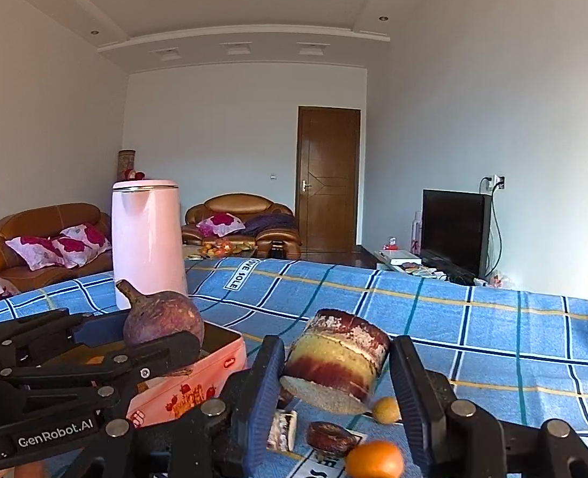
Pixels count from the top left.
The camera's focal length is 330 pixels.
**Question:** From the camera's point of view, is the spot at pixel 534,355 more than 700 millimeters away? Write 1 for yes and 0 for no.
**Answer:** 0

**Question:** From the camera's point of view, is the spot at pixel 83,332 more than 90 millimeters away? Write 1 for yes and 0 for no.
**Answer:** 1

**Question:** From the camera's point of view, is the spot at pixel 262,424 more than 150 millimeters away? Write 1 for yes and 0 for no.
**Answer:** 0

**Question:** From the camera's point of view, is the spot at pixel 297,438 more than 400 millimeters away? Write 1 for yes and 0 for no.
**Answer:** 0

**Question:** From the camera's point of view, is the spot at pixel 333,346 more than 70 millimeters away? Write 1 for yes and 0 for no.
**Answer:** 1

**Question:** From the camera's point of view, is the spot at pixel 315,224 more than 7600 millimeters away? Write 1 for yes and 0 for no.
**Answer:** 0

